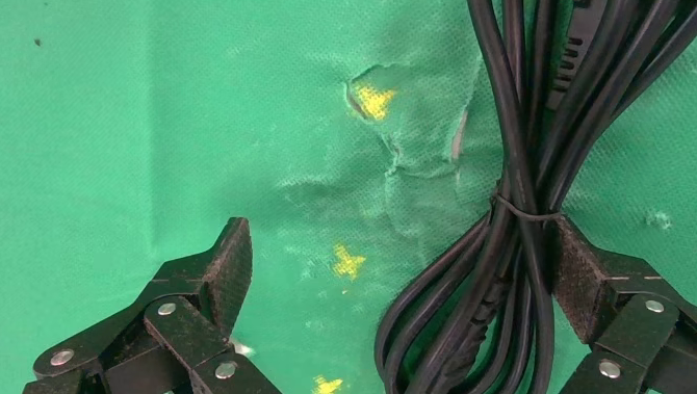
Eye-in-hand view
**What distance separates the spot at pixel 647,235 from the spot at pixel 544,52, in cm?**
Approx. 7 cm

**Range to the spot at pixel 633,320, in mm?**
Approx. 94 mm

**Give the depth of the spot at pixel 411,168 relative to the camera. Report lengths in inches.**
Approx. 6 in

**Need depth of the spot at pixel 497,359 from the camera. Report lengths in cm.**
Approx. 15 cm

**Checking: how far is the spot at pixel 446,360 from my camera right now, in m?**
Approx. 0.15 m

